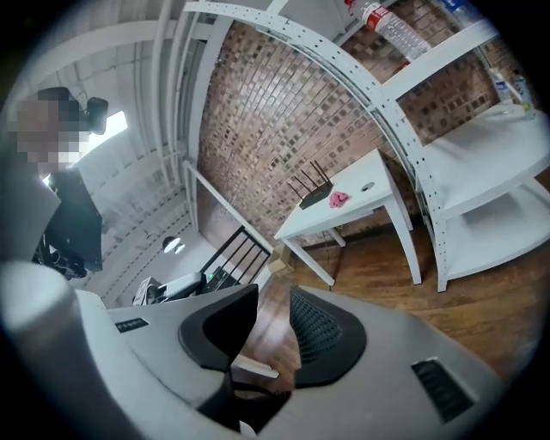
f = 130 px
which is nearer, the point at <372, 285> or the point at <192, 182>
point at <372, 285>
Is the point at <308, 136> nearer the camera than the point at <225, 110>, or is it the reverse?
point at <308, 136>
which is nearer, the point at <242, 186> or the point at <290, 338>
point at <290, 338>
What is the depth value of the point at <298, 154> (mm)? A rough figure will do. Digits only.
1090
